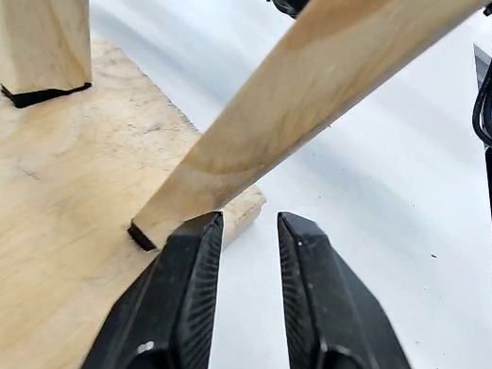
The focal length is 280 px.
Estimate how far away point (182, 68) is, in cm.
23.0
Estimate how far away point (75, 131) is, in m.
0.144
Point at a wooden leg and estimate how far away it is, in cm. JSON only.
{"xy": [373, 16], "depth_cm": 5.9}
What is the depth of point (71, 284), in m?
0.107
